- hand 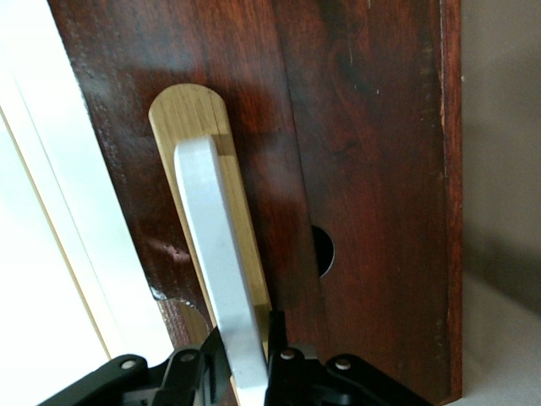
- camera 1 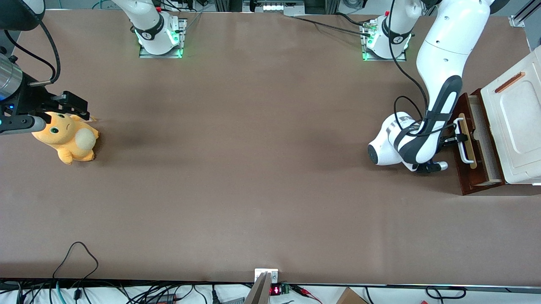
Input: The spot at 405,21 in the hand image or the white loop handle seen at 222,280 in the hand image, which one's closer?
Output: white loop handle seen at 222,280 in the hand image
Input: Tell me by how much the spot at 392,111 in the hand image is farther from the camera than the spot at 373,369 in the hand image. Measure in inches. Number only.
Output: 3.3
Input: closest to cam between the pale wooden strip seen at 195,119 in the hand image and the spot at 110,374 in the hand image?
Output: spot at 110,374 in the hand image
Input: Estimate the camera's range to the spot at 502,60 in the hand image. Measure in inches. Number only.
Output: 6.5
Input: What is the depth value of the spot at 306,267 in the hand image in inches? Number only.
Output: 6.5
